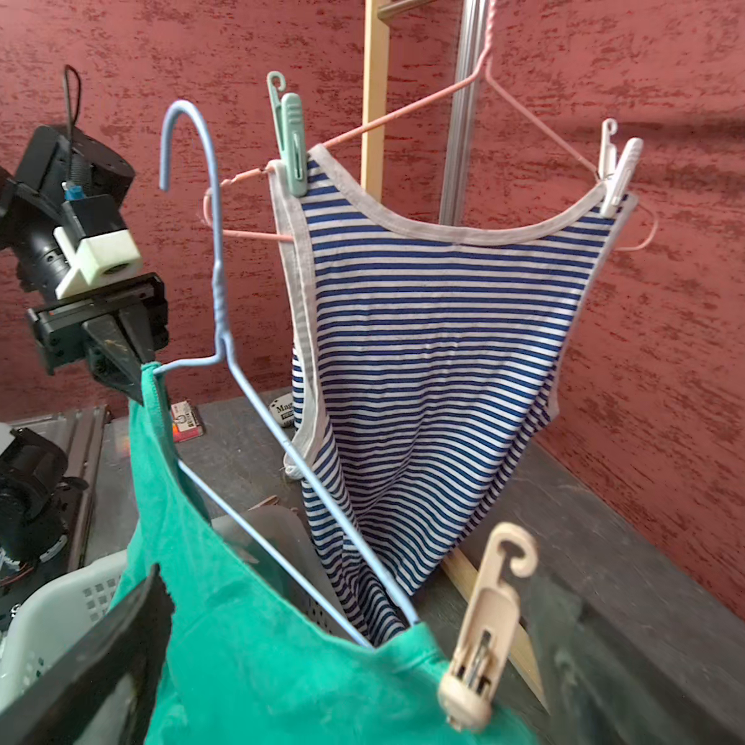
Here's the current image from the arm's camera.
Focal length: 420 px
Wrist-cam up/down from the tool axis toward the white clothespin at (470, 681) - Down
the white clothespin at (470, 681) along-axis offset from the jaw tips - 0.4 inches
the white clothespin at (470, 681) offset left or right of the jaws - 1.4 inches right
